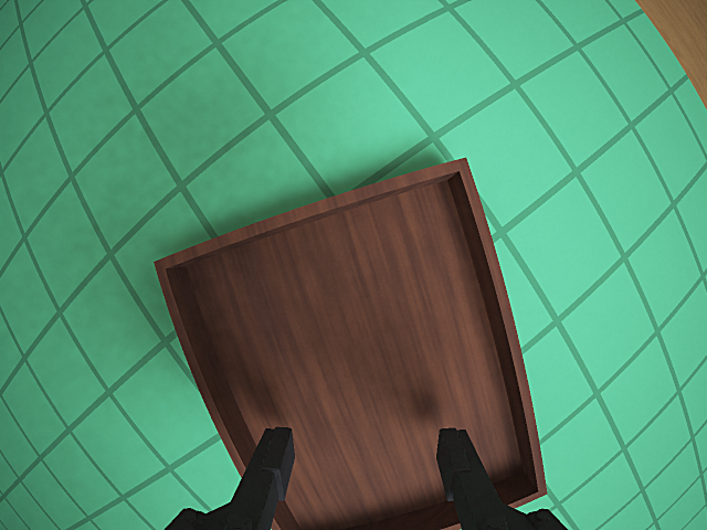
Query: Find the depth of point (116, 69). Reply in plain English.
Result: Seen from the camera, point (116, 69) lies at a depth of 5.9 inches.
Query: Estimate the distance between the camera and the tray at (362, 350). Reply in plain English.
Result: Along the camera's viewing axis, the tray at (362, 350) is 5.9 inches out.
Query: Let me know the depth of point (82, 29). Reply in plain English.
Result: Seen from the camera, point (82, 29) lies at a depth of 5.8 inches.
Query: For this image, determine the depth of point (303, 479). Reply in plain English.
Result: From the viewpoint of this photo, point (303, 479) is 6.1 inches away.
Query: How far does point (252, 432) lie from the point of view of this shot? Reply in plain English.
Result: In this image, the depth of point (252, 432) is roughly 6.0 inches.
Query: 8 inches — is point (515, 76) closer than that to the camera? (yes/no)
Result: yes
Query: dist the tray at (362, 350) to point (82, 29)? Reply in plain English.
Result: Taking depth into account, the tray at (362, 350) and point (82, 29) are 9.4 inches apart.
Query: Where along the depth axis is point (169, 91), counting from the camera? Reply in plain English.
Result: From where the picture was taken, point (169, 91) is about 5.9 inches away.
